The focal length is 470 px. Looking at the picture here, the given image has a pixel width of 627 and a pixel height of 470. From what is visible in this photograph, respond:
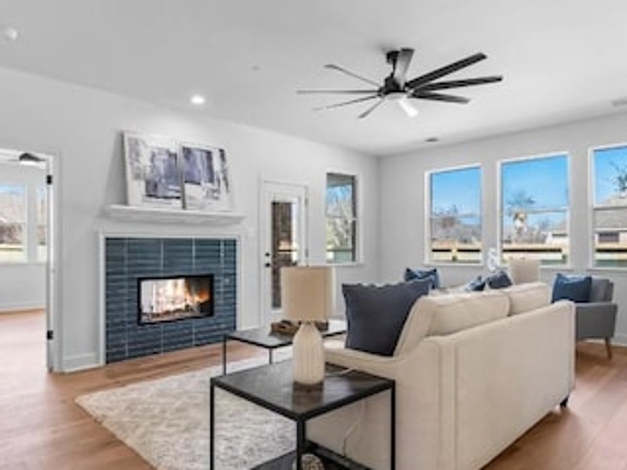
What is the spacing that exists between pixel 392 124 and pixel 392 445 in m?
4.51

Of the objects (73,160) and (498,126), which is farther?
(498,126)

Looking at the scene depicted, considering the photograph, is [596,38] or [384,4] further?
[596,38]

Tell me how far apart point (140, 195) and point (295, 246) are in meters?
2.56

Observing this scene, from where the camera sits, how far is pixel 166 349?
16.3ft

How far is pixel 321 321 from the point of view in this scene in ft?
6.75

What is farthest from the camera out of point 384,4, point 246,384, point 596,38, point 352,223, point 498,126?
point 352,223

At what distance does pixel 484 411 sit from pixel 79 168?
13.3ft

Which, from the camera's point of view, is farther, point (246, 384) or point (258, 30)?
point (258, 30)

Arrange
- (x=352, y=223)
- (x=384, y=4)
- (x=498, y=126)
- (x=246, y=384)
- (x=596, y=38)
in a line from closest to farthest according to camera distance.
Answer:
1. (x=246, y=384)
2. (x=384, y=4)
3. (x=596, y=38)
4. (x=498, y=126)
5. (x=352, y=223)

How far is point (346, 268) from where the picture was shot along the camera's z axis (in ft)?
24.8

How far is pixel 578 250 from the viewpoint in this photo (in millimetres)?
5882

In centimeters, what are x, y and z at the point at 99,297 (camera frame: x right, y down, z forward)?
(-211, 62, 450)

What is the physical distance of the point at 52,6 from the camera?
3.05 meters

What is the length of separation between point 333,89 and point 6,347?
4.56 metres

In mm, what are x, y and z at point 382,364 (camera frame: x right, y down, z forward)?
(313, 614, 2217)

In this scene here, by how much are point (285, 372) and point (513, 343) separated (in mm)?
1287

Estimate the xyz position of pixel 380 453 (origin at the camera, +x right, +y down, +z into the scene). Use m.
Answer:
(0.31, 1.05, 2.24)

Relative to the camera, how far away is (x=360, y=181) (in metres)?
7.71

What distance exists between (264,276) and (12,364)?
2950 millimetres

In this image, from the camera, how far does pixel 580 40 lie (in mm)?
3634

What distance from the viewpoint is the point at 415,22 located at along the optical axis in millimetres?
3308

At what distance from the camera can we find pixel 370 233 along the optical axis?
7895mm
